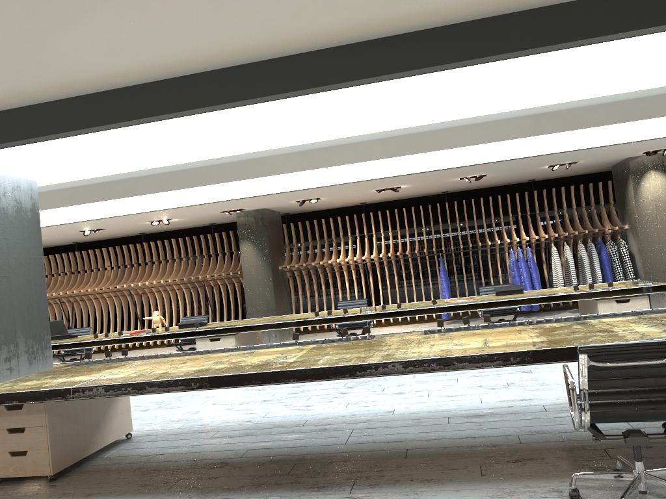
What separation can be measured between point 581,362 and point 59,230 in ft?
36.8

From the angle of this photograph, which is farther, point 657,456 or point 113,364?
point 113,364

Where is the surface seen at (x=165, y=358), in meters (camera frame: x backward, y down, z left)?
(-5.20, 1.07, 1.51)

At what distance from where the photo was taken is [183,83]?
3.88 meters

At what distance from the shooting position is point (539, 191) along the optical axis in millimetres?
16719

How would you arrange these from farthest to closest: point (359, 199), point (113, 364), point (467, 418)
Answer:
point (359, 199) > point (113, 364) > point (467, 418)

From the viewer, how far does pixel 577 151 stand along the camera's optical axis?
9154 mm

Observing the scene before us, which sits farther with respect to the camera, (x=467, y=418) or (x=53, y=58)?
(x=467, y=418)

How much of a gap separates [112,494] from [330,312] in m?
3.95

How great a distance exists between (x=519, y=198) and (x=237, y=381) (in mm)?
15912

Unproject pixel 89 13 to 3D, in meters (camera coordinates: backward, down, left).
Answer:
(-2.88, -1.13, 1.21)

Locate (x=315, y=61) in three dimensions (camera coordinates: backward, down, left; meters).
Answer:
(-3.69, -1.14, 0.11)

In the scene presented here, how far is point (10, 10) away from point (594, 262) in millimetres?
10481

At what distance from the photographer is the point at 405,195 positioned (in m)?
12.5

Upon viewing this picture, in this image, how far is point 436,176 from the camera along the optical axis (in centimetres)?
1012

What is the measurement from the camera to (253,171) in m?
6.79

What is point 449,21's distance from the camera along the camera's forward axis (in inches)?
137

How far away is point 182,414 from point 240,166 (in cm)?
287

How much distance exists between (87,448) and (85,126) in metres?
2.67

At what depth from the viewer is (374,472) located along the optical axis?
151 inches

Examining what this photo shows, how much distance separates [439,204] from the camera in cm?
1722

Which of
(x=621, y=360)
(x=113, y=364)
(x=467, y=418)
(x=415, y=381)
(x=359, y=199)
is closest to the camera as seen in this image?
(x=621, y=360)
